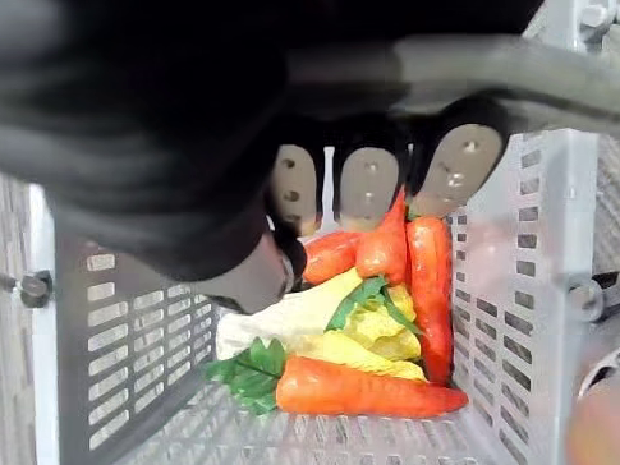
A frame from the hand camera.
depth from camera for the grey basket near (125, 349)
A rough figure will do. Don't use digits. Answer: two hundred fifty-seven millimetres
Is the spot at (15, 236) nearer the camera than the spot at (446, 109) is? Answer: no
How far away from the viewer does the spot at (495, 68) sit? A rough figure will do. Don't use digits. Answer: seventy-two millimetres
